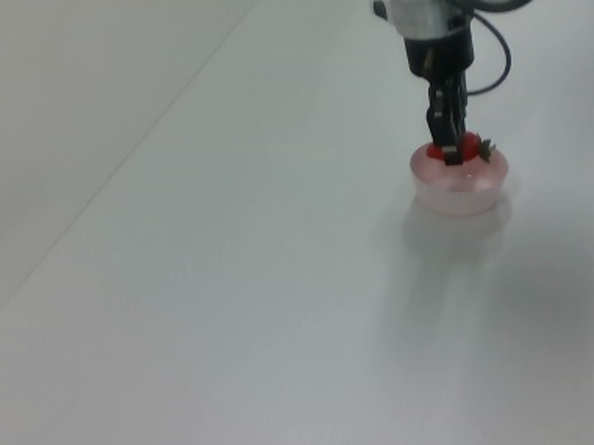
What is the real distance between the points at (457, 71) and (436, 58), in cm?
2.9
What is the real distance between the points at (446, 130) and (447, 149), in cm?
5.3
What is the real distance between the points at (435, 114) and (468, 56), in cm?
7.4
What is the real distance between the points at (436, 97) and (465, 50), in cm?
6.1
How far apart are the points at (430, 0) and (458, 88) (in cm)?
12.6
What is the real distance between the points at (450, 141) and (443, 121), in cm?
3.9
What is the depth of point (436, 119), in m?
1.063
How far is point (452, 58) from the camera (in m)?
1.051
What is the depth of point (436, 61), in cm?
105.3
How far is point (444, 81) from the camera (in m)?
1.065
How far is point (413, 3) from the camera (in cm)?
101.5
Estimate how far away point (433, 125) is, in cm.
107.1
